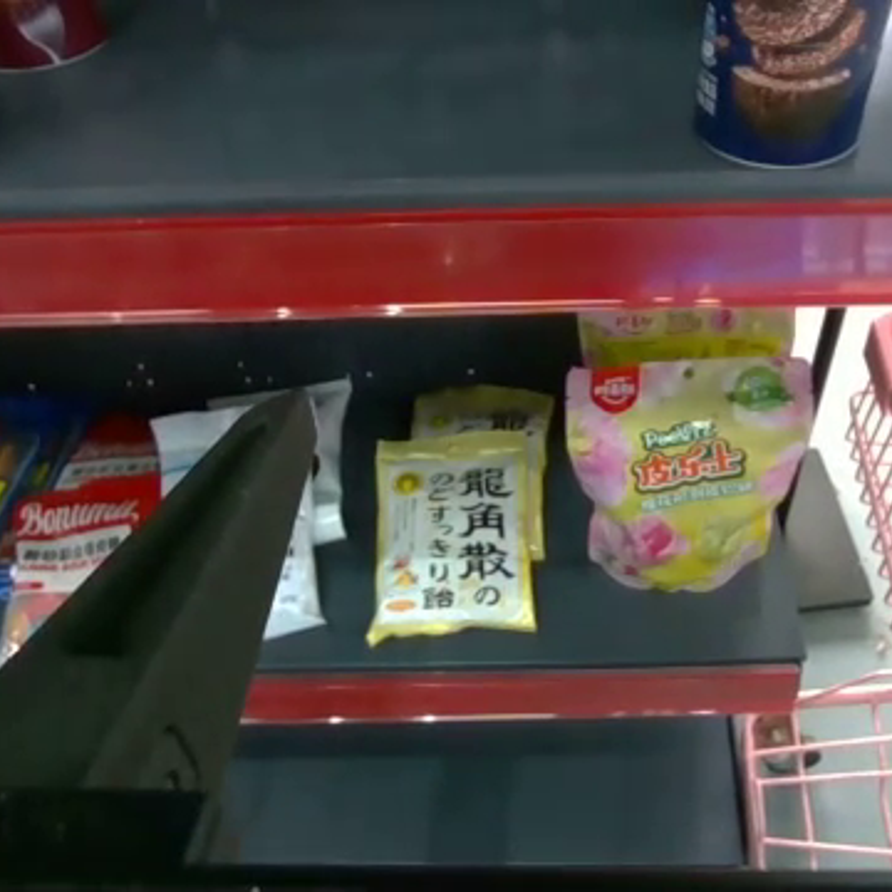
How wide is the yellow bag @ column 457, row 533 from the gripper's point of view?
14.1 centimeters
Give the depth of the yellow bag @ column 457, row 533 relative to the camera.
69.6 centimeters
